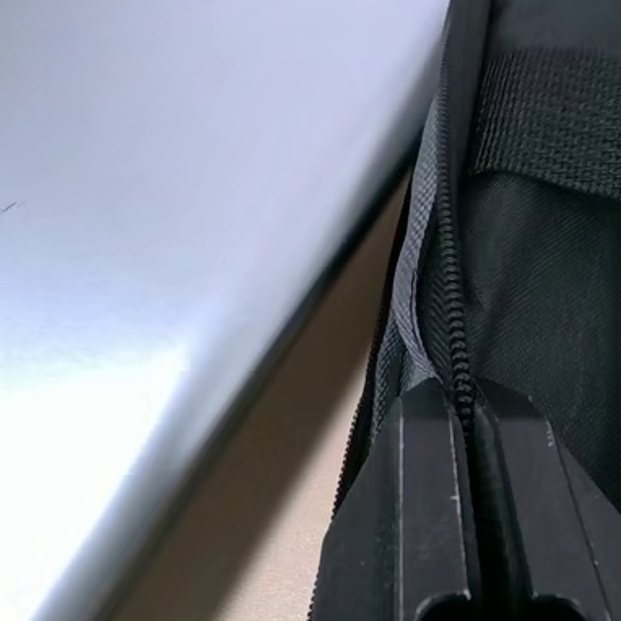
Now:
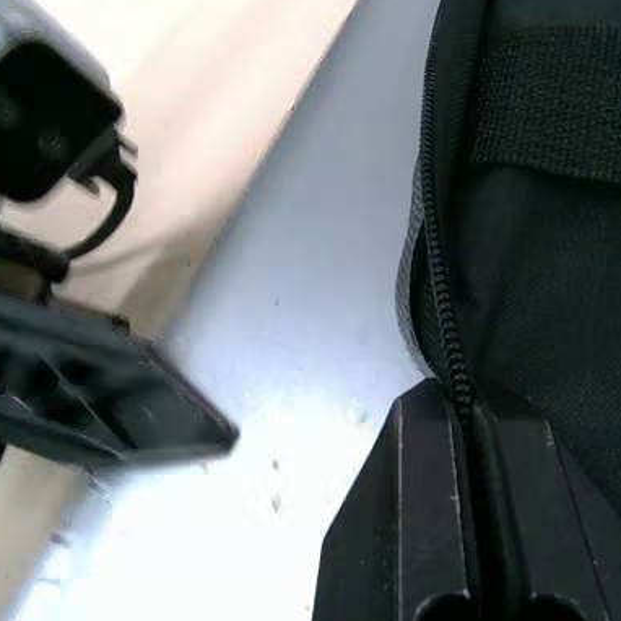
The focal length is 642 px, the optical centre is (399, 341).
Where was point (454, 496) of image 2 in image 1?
on the gripper
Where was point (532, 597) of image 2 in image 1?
on the gripper
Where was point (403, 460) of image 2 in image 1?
on the gripper
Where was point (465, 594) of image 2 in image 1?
on the gripper
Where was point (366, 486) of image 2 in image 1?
on the gripper
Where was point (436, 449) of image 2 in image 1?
on the gripper
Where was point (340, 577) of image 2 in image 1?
on the gripper
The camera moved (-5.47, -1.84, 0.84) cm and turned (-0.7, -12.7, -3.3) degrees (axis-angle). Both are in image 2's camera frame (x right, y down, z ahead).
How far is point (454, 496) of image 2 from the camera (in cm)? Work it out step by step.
In image 1: it moves with the camera, so can't triangulate
Depth by eye ≈ 6.6 cm
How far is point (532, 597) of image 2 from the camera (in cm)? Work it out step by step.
In image 1: it moves with the camera, so can't triangulate
Depth by eye ≈ 5.8 cm
